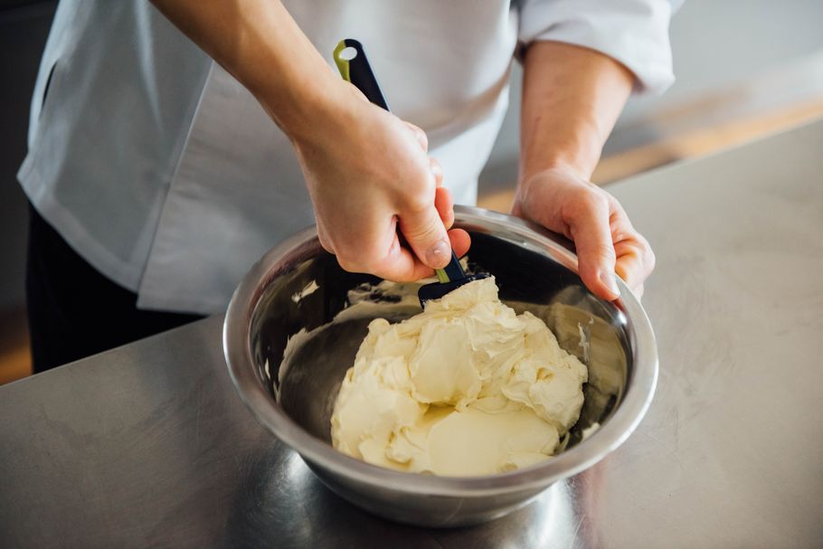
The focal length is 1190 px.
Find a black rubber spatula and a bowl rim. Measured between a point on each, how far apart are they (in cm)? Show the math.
Black rubber spatula: at (372, 92), depth ≈ 85.8 cm
Bowl rim: at (443, 484), depth ≈ 71.4 cm
Gap across the image ≈ 26.2 cm
Depth gap = 85.8 − 71.4 = 14.4 cm
Total distance = √(gap across the image² + depth gap²) = √(26.2² + 14.4²) = 29.9 cm
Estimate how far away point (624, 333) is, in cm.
84.1
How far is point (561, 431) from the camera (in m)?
0.855
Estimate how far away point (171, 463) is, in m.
0.851
